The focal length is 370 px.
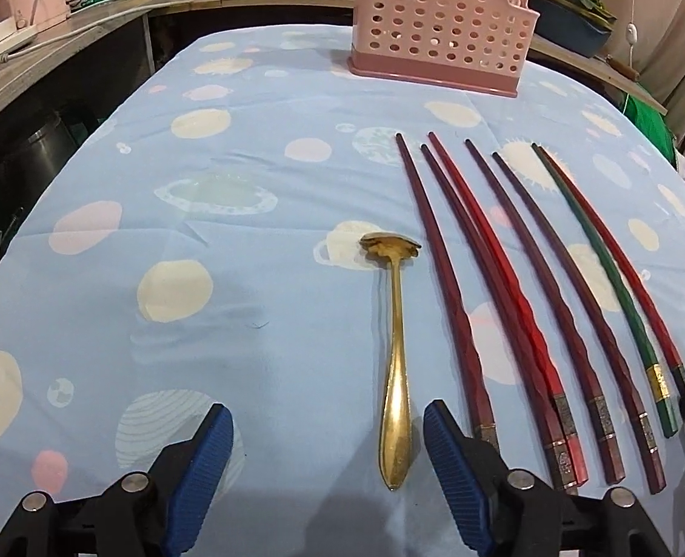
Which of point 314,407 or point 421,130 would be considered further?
point 421,130

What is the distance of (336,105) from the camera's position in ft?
0.904

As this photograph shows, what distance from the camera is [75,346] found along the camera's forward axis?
130 mm

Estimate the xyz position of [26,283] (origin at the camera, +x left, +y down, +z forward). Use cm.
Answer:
(16.9, -0.2, 14.8)

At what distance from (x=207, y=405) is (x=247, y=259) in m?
0.070

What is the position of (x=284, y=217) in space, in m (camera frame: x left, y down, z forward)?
(0.030, -0.031, 0.187)

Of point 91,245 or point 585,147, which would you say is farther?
point 585,147

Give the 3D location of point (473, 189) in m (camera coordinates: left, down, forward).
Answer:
(-0.082, -0.056, 0.219)

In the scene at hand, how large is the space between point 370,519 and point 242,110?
0.278 m

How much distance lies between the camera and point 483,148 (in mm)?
255

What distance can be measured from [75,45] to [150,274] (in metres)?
0.345

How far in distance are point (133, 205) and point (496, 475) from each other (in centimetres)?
21.3

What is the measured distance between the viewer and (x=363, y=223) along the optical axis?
7.44 inches

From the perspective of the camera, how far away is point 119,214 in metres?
0.182

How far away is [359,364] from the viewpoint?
0.140m

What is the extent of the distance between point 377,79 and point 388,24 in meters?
0.058

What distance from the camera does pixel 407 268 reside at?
0.567ft

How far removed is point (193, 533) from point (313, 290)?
0.358 feet

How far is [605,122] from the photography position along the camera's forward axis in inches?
14.68

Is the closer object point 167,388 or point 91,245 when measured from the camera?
point 167,388

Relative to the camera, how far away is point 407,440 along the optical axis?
0.122 m

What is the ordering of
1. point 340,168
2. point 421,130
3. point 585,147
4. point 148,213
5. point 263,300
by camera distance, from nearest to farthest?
point 263,300, point 148,213, point 340,168, point 421,130, point 585,147

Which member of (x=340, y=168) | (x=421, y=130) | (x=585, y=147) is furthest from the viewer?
(x=585, y=147)
